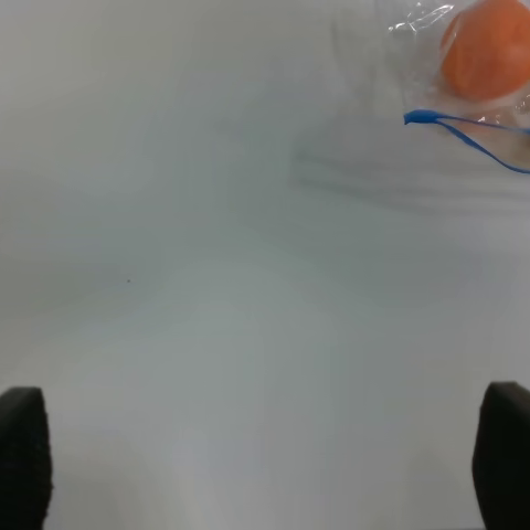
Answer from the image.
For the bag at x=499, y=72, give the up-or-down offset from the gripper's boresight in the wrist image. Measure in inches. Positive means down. -0.9
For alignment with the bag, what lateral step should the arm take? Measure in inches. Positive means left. -6.2
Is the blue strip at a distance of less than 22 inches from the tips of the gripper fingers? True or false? True
